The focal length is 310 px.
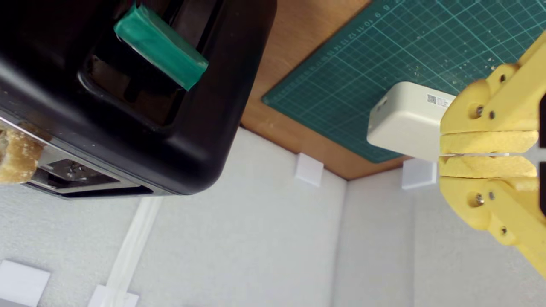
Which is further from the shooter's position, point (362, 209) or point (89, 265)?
point (362, 209)

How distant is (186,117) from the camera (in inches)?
10.79

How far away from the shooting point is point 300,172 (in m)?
0.801

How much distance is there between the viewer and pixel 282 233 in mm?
748

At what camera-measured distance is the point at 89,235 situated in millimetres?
569

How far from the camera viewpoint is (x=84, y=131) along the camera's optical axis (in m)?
0.228

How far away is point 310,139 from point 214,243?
1.043ft

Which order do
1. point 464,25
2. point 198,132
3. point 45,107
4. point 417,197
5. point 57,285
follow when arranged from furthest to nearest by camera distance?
point 417,197 → point 57,285 → point 464,25 → point 198,132 → point 45,107

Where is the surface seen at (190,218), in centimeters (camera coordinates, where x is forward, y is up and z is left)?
(65.7, -12.6, 15.1)

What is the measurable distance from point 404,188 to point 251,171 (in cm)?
34.3

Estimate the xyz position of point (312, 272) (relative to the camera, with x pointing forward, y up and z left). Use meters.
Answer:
(0.764, -0.275, -0.118)

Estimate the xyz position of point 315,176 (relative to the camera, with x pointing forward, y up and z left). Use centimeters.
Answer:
(82.1, -4.7, -13.6)

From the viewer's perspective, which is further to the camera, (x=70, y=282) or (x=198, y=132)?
(x=70, y=282)

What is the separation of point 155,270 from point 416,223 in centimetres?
52.4

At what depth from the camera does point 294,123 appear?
69.8 cm

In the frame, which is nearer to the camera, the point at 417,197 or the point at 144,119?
the point at 144,119

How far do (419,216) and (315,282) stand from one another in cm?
28.7

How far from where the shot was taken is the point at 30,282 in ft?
1.688

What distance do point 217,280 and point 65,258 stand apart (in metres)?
0.279

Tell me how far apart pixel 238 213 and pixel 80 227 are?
30.2 centimetres

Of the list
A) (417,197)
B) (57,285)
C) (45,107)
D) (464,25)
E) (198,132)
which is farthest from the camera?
(417,197)

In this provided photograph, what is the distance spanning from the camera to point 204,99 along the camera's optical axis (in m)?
0.290

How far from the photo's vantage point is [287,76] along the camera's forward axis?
22.52 inches
